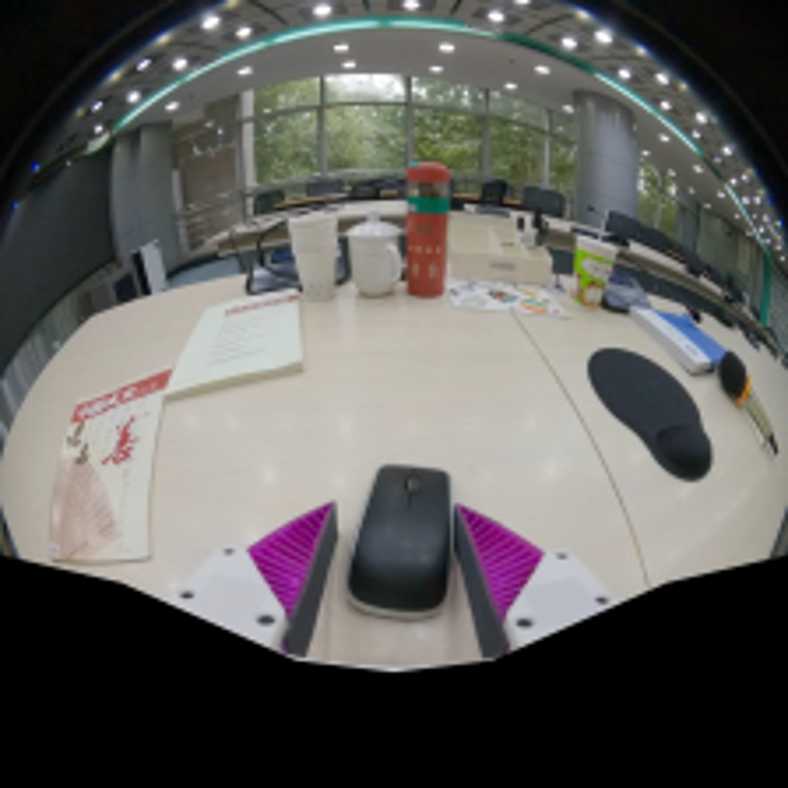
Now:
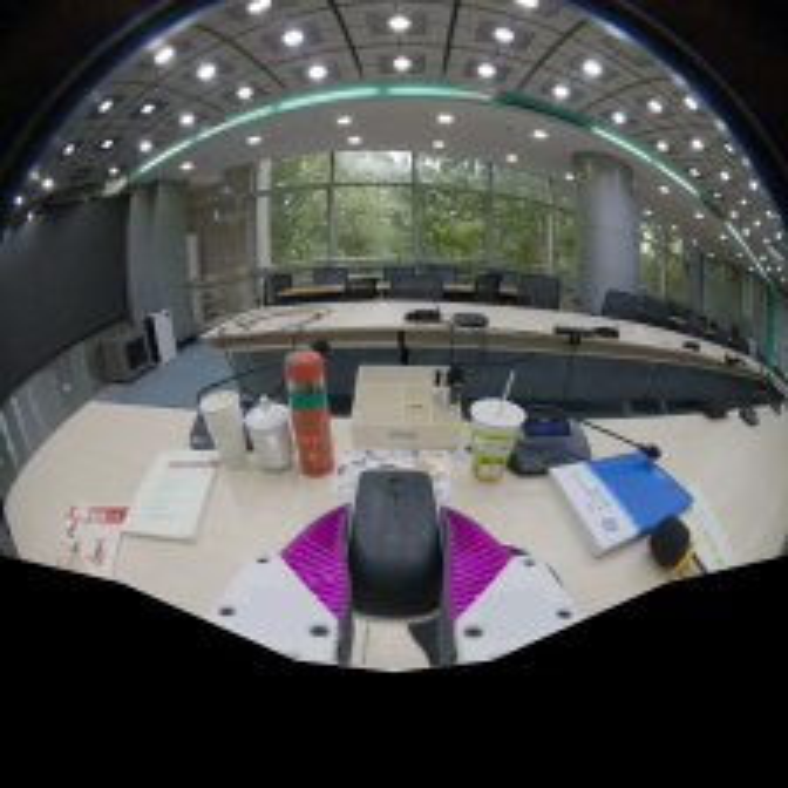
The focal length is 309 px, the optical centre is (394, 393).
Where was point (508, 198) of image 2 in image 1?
[502, 122]
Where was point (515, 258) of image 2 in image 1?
[511, 176]
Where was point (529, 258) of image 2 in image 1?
[525, 177]
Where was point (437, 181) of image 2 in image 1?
[427, 103]
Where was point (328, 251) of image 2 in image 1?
[320, 168]
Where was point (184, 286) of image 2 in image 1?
[170, 218]
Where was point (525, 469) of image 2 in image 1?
[612, 305]
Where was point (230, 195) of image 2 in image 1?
[213, 128]
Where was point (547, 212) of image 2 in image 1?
[542, 138]
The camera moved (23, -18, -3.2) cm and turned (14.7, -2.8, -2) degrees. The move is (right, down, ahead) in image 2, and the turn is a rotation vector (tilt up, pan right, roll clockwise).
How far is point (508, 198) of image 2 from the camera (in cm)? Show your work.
Match in image 1: (502, 122)
Lens distortion: too large to triangulate
Depth ≈ 442.1 cm
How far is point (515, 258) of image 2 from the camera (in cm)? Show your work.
Match in image 1: (511, 176)
Lens distortion: too large to triangulate
Depth ≈ 493.2 cm
